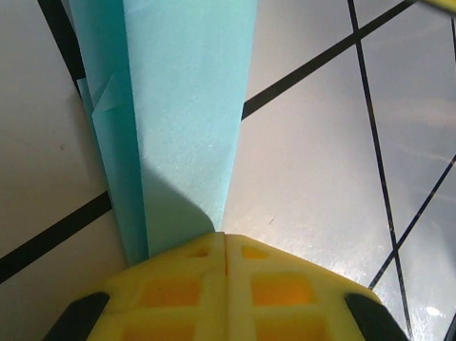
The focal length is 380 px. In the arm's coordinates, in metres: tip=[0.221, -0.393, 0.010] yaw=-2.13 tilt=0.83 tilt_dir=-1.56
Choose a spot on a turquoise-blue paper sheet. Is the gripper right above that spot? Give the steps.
Turquoise-blue paper sheet: at (163, 1)
Spot straight below the gripper: (212, 250)
Error right in the image ≈ -0.017 m
Error up in the image ≈ 0.059 m
Image right, in the arm's axes = (cos(yaw), sin(yaw)) = (cos(-2.13), sin(-2.13)) = (-0.531, -0.848)
Image up, in the arm's axes = (-sin(yaw), cos(yaw)) = (0.848, -0.531)
Move = error right × image right + error up × image up = -0.017 × (-0.531, -0.848) + 0.059 × (0.848, -0.531) = (0.059, -0.017) m
New position = tip + move = (0.221, -0.393) + (0.059, -0.017) = (0.280, -0.410) m
Distance to move = √(0.059² + (-0.017)²) = 0.061 m
Lined up (within 0.02 m)? 0.061 ≥ 0.02, so no
